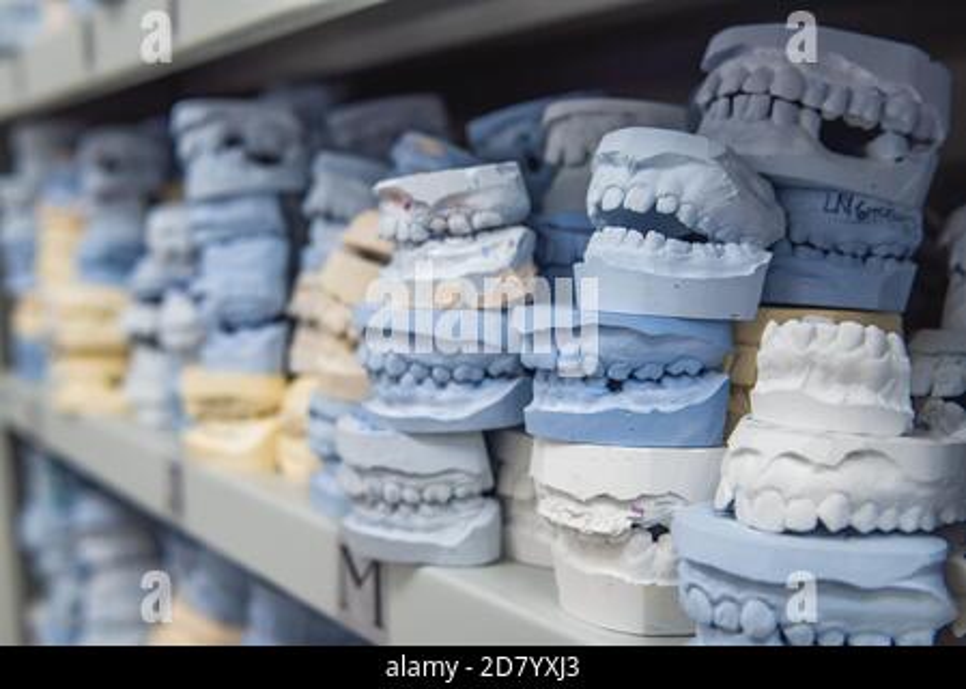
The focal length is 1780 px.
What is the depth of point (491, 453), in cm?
55.4
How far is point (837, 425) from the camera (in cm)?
44.6
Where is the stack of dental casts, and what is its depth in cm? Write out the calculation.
Position in the image: (644, 364)
Edges: (597, 623), (687, 136)
Span in the image = sqrt((687 - 597)^2 + (623 - 136)^2) = 495 px
True span: about 13.5 cm
Depth = focal length * true span / span in the image = 1780 * 13.5 / 495 = 48.5 cm
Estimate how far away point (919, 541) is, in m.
0.45
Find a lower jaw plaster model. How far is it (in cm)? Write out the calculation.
Position in the image: (820, 608)
Edges: (678, 571), (952, 601)
Span in the image = sqrt((952 - 678)^2 + (601 - 571)^2) = 276 px
True span: about 6.9 cm
Depth = focal length * true span / span in the image = 1780 * 6.9 / 276 = 44.5 cm
